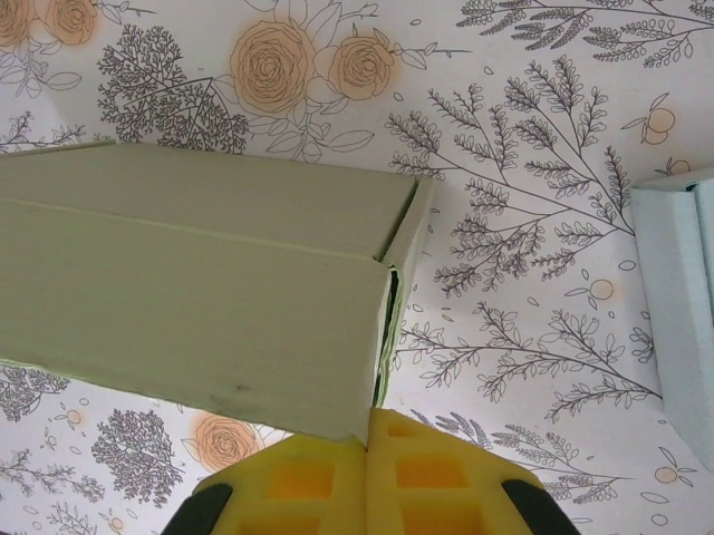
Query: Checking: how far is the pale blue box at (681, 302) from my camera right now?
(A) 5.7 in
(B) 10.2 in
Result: A
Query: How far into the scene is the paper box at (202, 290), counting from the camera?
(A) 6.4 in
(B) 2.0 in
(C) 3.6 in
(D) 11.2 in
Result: C
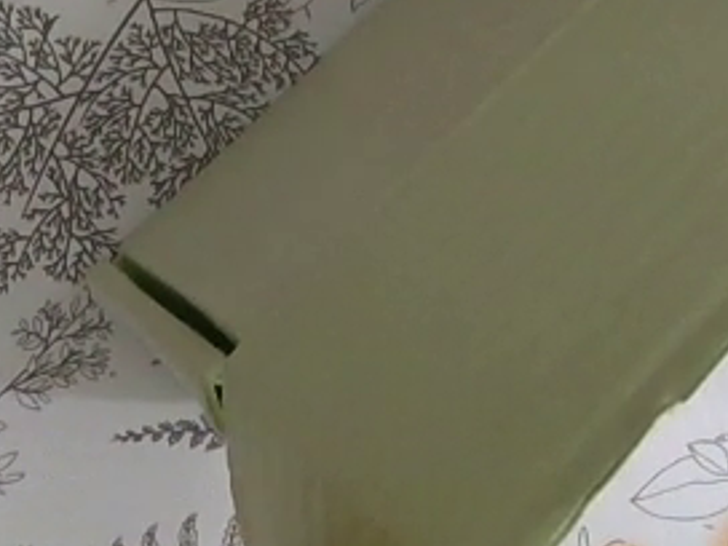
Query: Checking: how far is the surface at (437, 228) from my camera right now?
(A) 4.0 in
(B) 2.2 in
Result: A
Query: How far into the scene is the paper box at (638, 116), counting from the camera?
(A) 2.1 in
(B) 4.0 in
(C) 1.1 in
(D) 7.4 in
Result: B
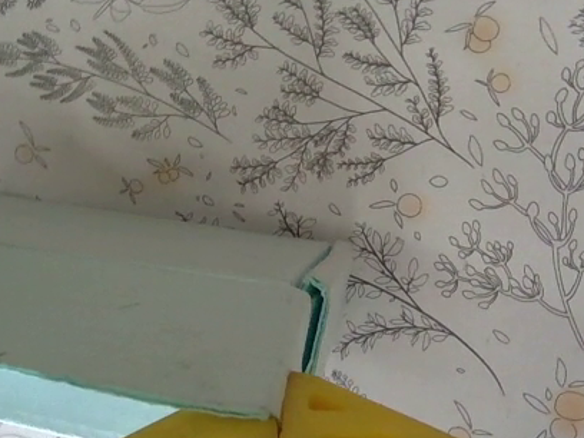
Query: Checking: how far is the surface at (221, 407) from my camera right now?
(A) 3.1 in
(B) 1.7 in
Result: A
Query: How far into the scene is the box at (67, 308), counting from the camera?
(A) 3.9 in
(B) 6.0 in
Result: A
